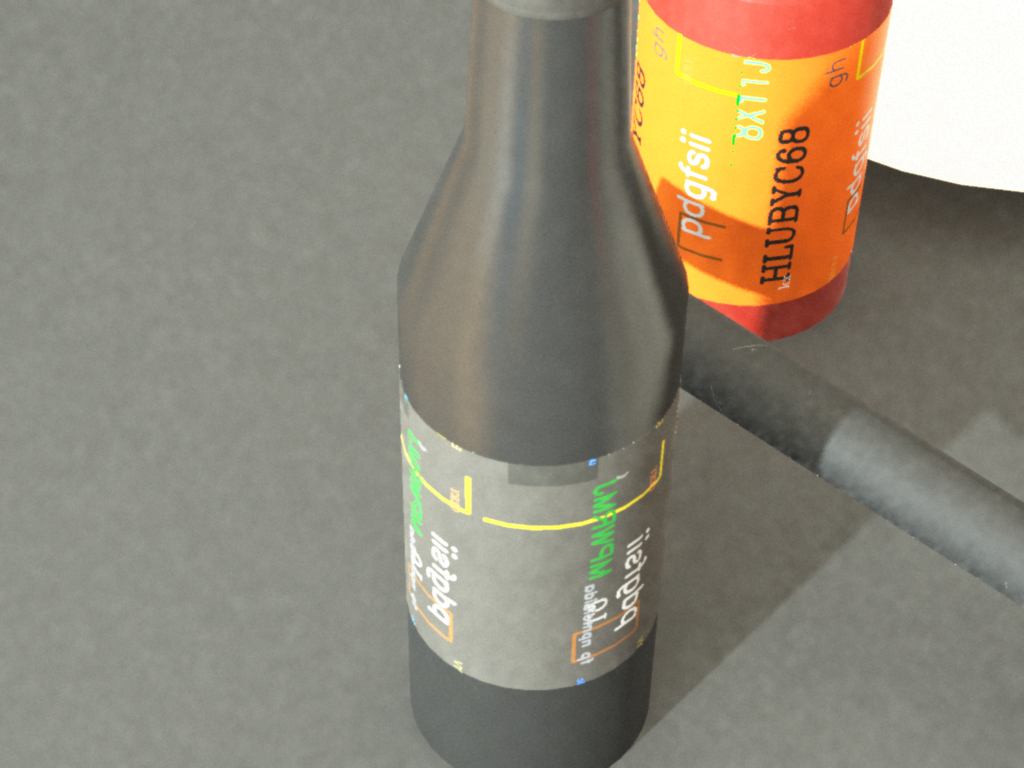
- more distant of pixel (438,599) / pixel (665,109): pixel (665,109)
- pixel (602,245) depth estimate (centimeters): 41
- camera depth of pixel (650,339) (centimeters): 43
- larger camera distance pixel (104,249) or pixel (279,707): pixel (104,249)
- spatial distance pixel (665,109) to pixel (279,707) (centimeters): 19
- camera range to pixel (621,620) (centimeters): 49
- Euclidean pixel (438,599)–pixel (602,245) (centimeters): 11
